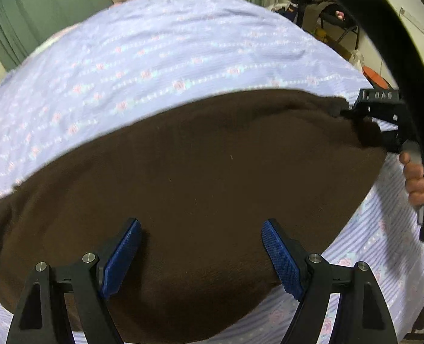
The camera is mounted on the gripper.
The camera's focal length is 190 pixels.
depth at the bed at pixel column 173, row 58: 0.256m
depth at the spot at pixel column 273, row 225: 0.115m
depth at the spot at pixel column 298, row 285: 0.065m
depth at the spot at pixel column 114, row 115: 0.205m
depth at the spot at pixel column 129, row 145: 0.174m
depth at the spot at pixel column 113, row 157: 0.169m
